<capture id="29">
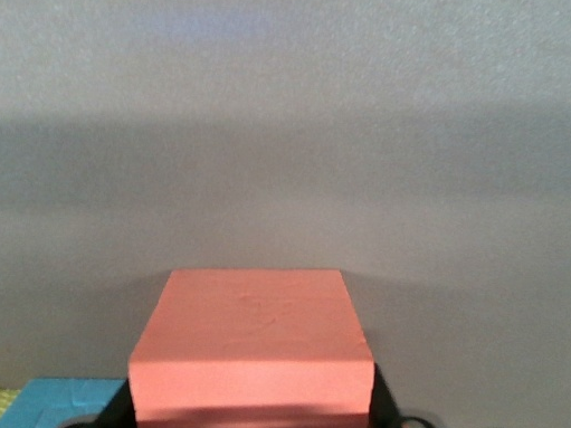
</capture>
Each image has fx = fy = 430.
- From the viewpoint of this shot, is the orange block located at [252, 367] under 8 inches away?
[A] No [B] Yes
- B
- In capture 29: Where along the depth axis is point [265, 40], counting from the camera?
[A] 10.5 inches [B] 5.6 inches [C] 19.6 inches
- B
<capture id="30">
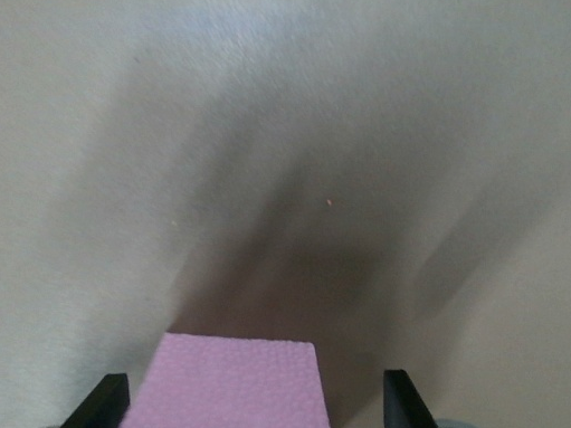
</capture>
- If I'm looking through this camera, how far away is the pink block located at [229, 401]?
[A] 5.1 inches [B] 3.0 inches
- A
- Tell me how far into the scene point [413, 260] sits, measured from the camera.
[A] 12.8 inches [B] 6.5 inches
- B
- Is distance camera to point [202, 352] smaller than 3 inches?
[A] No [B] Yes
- A
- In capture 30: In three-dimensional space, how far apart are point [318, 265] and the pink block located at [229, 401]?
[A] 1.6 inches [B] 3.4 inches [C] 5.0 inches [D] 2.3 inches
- D
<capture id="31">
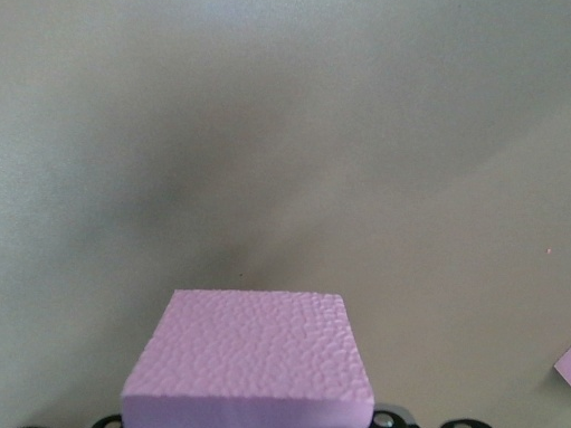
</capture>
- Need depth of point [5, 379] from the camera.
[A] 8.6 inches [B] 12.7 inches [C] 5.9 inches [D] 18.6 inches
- B
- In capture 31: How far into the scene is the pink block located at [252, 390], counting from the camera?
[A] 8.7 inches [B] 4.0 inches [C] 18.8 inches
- B
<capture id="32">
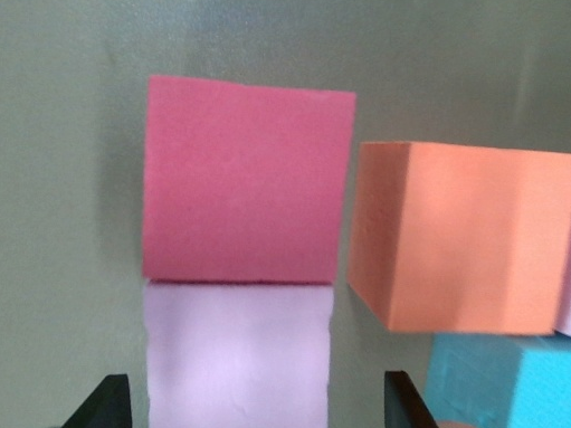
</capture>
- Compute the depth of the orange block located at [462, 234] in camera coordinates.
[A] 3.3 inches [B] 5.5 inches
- B
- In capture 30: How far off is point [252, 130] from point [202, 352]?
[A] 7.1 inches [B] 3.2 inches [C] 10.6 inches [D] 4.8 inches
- B
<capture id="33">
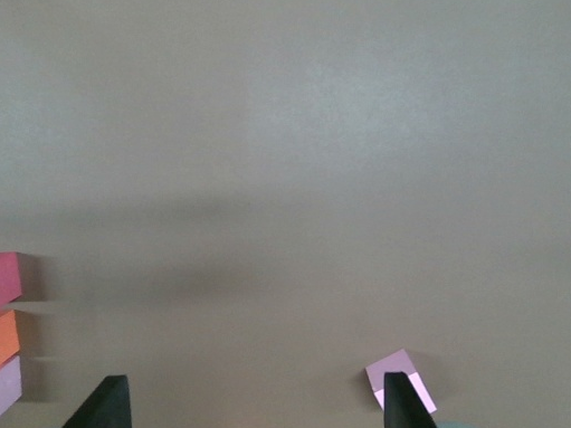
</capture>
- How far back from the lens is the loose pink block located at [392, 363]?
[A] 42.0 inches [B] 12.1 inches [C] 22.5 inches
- C
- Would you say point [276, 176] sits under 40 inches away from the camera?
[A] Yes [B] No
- A
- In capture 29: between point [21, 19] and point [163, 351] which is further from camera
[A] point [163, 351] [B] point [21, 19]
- B
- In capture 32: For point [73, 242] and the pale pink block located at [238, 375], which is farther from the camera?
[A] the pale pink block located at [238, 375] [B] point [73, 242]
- B
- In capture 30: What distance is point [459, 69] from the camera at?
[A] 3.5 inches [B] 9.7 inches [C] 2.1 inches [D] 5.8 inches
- D
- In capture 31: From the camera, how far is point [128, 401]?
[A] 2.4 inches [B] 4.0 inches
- B
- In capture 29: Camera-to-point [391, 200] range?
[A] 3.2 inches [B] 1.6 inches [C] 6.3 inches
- C
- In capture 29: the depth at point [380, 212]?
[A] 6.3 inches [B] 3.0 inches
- A
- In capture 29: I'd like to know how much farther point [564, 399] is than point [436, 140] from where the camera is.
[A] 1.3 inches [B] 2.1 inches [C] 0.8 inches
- A
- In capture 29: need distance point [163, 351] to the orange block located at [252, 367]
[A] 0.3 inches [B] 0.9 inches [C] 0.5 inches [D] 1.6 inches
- B
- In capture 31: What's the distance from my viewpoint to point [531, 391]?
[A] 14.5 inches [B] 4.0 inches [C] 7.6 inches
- A
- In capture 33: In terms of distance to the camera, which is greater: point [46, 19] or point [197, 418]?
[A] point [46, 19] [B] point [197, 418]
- B
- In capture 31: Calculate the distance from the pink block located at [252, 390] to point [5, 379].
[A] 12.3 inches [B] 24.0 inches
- A
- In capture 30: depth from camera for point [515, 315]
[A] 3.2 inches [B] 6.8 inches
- B
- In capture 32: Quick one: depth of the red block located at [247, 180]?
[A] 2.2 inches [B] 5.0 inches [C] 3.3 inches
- B
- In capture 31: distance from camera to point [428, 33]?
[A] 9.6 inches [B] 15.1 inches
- A
